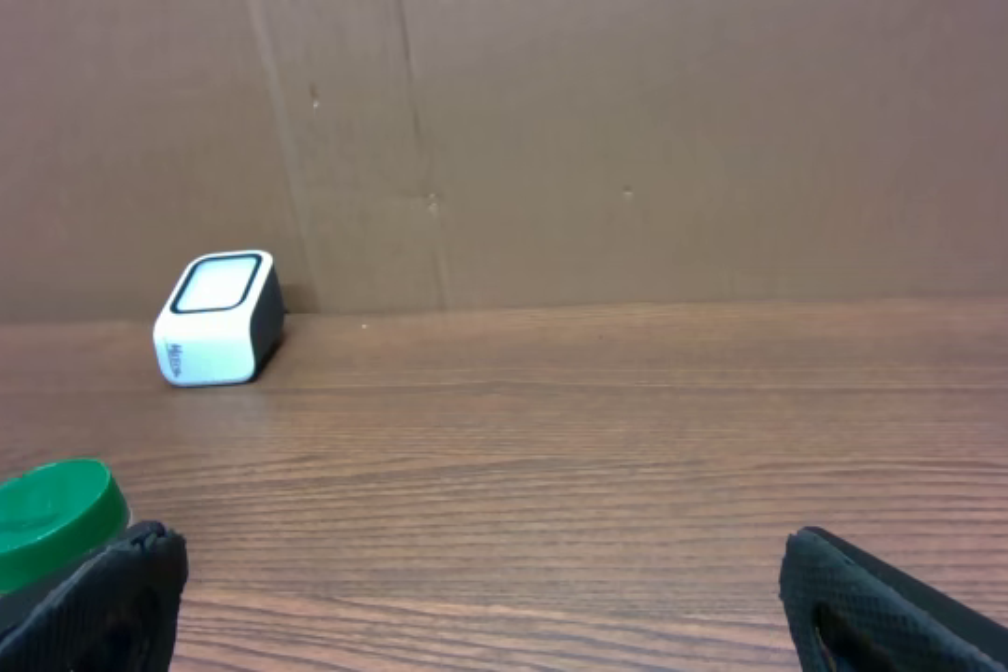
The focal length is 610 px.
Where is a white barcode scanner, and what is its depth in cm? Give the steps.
Position in the image: (215, 333)
Endpoints: (156, 322), (282, 314)
Span in pixels = √((282 - 156)² + (322 - 314)²) = 126 px
Actual span ≈ 11.2 cm
Distance from the camera = focal length · actual span / span in pixels = 610 · 11.2 / 126 = 54.2 cm
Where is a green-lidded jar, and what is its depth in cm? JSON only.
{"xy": [49, 514], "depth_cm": 27.4}
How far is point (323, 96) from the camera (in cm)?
58.4
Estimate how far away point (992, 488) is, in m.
0.345
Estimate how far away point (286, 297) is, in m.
0.690
